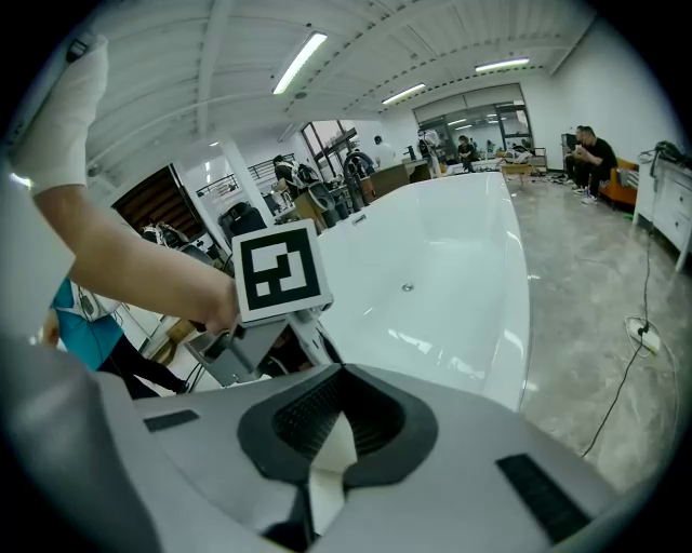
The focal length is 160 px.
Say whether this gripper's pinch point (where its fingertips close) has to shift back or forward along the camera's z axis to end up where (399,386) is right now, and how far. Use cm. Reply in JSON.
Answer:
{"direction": "back", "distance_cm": 3.5}

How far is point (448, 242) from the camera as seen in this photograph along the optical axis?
39.97 inches

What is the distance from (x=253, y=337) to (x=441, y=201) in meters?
1.287

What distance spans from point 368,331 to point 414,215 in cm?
89.4

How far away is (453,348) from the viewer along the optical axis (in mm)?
489

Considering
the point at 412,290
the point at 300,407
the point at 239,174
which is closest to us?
the point at 300,407

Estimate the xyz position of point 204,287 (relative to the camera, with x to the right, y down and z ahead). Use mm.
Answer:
(-127, 4, 121)

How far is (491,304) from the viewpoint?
542 millimetres

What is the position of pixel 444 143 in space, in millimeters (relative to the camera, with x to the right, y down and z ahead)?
(2913, -4116, 3458)

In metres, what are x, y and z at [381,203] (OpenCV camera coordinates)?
(0.213, -0.475, 0.900)

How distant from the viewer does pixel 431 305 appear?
0.697 metres

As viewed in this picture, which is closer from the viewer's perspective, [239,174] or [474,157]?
[239,174]

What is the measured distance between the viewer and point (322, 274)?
122mm

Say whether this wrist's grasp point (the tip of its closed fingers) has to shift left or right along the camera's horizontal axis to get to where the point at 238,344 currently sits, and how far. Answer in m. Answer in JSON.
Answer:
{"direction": "left", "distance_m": 0.083}

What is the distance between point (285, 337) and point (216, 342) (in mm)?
81

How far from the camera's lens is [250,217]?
171.3 cm

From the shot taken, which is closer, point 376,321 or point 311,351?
point 311,351

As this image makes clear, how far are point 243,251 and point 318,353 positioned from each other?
4.29 inches

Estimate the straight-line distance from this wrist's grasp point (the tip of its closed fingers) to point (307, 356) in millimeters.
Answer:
42

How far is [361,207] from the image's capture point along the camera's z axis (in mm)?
849

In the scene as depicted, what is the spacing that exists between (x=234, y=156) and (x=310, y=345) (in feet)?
10.976

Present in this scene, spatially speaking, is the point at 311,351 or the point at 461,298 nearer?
the point at 311,351

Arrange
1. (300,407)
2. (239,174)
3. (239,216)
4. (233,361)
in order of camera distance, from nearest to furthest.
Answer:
(300,407) → (233,361) → (239,216) → (239,174)

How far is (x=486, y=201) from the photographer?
76.1 cm

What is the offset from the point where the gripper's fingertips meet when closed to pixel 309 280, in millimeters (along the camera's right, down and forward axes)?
(-19, -55, 13)

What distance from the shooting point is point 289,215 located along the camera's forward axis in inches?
104.31

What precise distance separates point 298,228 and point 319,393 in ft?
0.379
